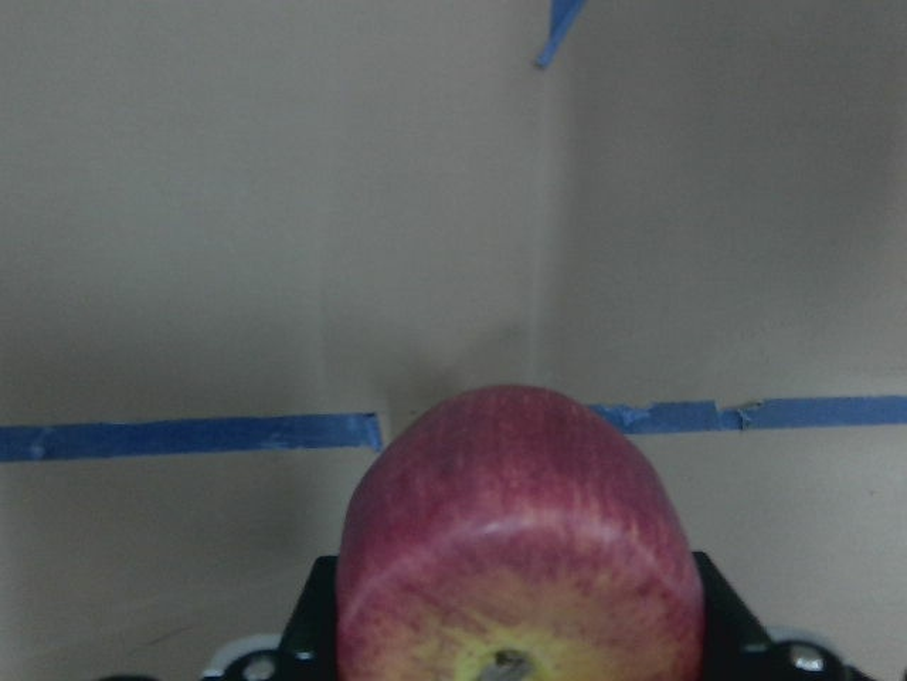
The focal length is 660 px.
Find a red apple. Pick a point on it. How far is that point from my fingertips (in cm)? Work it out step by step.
Where the fingertips would meet: at (508, 579), depth ≈ 16.0 cm
Red apple: at (515, 549), depth ≈ 10.5 cm
Forward = object depth − fingertip depth = 10.5 − 16.0 = -5.5 cm
Right of the fingertips ≈ -0.3 cm
Down from the fingertips ≈ -2.4 cm
Distance = √(forward² + right² + down²) = √((-5.5)² + (-0.3)² + (-2.4)²) = 6.0 cm
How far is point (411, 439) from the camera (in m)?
0.132
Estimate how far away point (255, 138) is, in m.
0.167
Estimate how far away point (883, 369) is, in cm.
20.8
